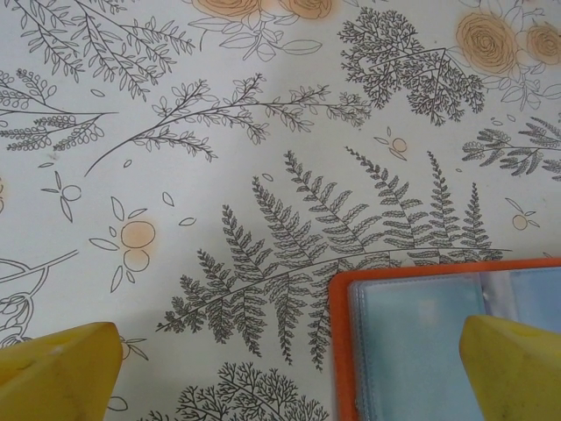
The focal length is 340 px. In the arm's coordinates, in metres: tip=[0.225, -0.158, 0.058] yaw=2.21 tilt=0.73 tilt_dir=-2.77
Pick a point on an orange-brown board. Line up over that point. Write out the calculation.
Orange-brown board: pixel (345, 379)
Where the gripper would land: (263, 324)
Error right in the image ≈ 0.032 m
Error up in the image ≈ -0.022 m
Image right, in the arm's axes = (cos(yaw), sin(yaw)) = (cos(2.21), sin(2.21)) = (-0.597, 0.803)
Image up, in the arm's axes = (-sin(yaw), cos(yaw)) = (-0.803, -0.597)
Move = error right · image right + error up · image up = 0.032 · (-0.597, 0.803) + (-0.022) · (-0.803, -0.597) = (-0.001, 0.039) m
Goal = tip + move = (0.225, -0.158) + (-0.001, 0.039) = (0.224, -0.119) m
Length of the move = √((-0.001)² + 0.039²) = 0.039 m
Lined up before moving (within 0.02 m)? 0.039 ≥ 0.02, so no
